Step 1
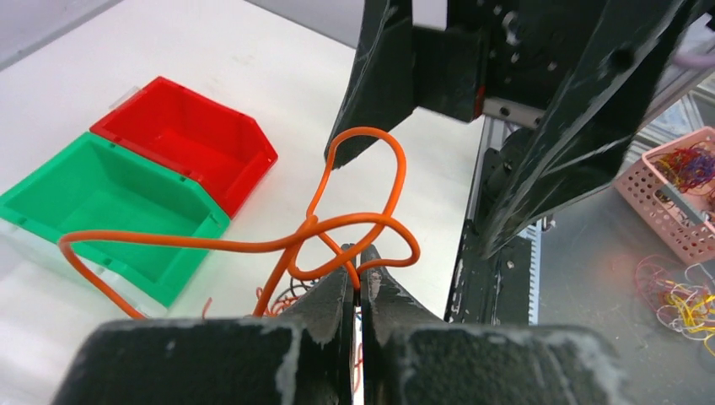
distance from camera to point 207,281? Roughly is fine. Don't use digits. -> four hundred twenty-eight millimetres
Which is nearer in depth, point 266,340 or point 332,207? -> point 266,340
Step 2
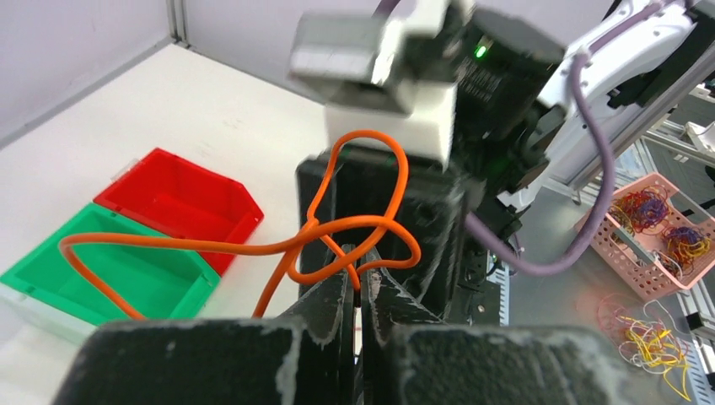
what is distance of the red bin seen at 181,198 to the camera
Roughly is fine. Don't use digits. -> five hundred seventy-three millimetres
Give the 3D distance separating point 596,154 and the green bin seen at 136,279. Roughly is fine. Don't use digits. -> nine hundred fifteen millimetres
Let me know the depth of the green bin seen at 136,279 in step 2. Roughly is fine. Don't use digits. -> four hundred eighty-one millimetres
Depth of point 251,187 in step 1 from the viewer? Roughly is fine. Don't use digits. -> four hundred seventy-four millimetres
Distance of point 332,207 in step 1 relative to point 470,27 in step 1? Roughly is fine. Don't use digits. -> three hundred sixty-eight millimetres
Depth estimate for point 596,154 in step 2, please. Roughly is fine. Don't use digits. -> eight hundred twelve millimetres
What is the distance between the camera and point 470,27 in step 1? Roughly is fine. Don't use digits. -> one hundred eighty-eight millimetres
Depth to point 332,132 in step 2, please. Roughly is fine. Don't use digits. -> one hundred eighty-two millimetres
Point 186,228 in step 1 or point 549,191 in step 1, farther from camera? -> point 186,228 in step 1
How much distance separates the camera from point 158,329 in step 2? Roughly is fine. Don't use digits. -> thirty-three millimetres
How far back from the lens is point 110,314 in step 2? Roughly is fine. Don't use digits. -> four hundred forty-six millimetres
